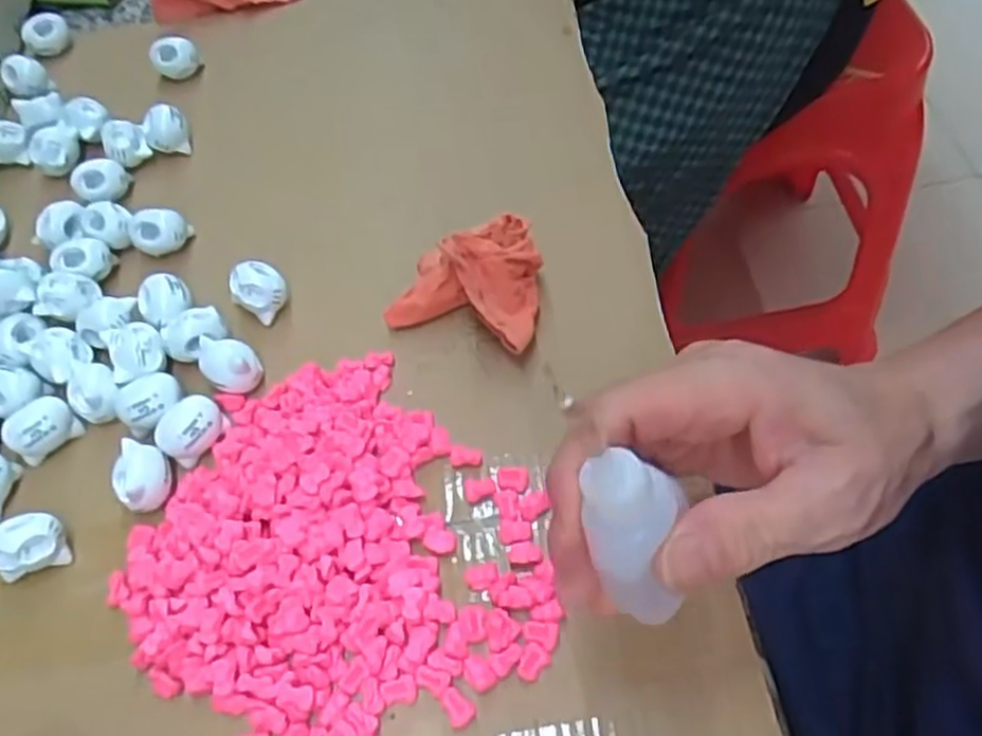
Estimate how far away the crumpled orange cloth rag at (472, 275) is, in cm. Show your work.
Endpoints: (385, 311), (539, 311)
Actual size ~ 6.4 cm
Size in pixels = 539 - 385 = 154 px
Focal length ~ 790 px
Distance from the camera = focal length * actual size / size in pixels = 790 * 6.4 / 154 = 32.8 cm
